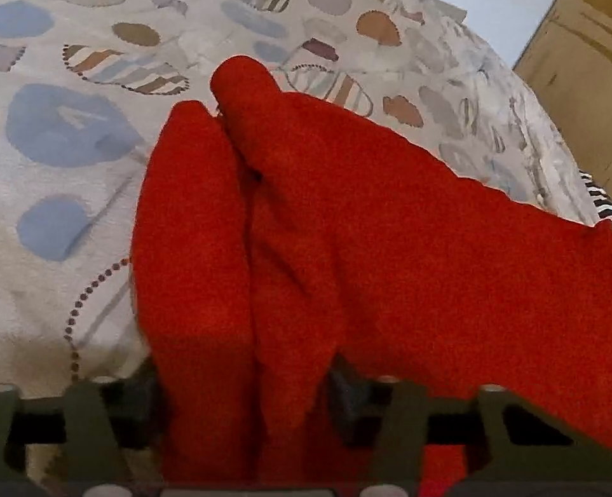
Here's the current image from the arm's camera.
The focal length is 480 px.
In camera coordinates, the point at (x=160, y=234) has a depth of 15.6cm.
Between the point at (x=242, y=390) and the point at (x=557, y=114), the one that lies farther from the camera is the point at (x=557, y=114).
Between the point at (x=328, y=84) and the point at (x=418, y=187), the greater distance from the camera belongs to the point at (x=328, y=84).
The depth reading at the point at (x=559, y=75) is 126.7cm.
